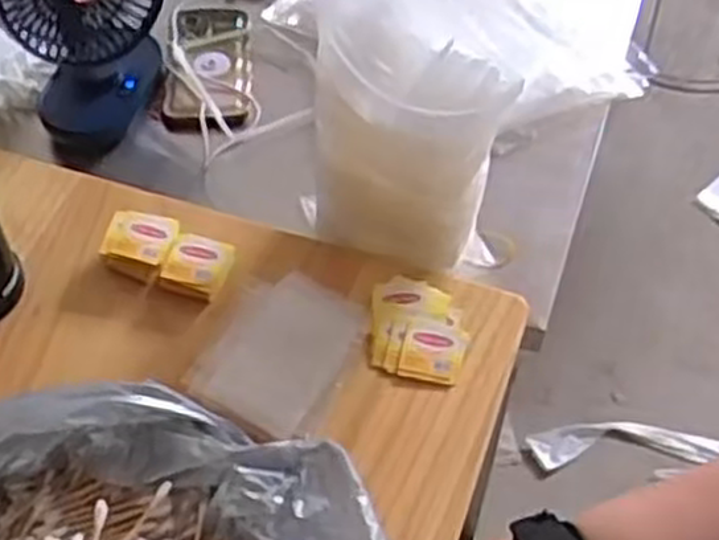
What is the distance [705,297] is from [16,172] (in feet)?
3.171

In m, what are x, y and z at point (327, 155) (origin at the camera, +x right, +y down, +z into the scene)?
(-0.025, -0.087, 0.754)

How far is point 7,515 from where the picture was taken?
0.589 meters

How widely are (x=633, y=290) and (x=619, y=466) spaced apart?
10.74 inches

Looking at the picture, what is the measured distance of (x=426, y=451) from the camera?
674 mm

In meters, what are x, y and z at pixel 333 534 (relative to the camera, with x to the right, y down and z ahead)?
(-0.015, 0.149, 0.562)

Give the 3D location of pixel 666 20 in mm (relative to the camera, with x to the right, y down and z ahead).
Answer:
(556, -451, 1774)

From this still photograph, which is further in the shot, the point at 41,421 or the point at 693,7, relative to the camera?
the point at 693,7

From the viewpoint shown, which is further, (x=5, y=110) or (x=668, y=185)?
(x=668, y=185)

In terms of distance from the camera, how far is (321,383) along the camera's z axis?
70.5cm

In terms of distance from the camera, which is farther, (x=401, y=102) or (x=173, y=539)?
(x=401, y=102)

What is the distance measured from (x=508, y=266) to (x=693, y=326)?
0.633 metres

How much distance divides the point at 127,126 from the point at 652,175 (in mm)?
904

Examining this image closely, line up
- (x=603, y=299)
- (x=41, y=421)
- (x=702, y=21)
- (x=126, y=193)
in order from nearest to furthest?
(x=41, y=421), (x=126, y=193), (x=603, y=299), (x=702, y=21)

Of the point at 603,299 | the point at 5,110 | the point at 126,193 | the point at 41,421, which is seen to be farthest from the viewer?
the point at 603,299

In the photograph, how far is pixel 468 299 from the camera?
752 mm

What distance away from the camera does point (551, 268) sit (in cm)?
84.2

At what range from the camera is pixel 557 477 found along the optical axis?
1237 mm

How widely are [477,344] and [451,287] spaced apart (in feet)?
0.178

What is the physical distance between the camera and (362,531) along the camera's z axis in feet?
1.838

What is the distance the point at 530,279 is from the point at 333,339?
20.1 centimetres

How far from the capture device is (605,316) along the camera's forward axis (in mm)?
1366

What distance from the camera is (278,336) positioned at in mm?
716
